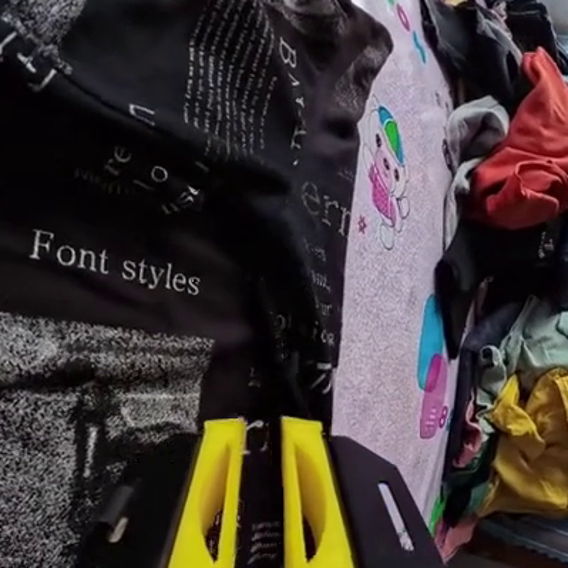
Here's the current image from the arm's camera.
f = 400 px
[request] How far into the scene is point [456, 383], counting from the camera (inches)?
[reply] 25.9 in.
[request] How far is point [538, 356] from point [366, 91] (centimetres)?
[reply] 65.3 cm.
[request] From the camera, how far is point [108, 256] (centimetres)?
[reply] 14.4 cm.
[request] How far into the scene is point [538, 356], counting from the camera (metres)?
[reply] 0.709 m.
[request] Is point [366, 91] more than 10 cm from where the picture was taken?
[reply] Yep.
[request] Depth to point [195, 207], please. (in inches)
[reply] 6.7 in.
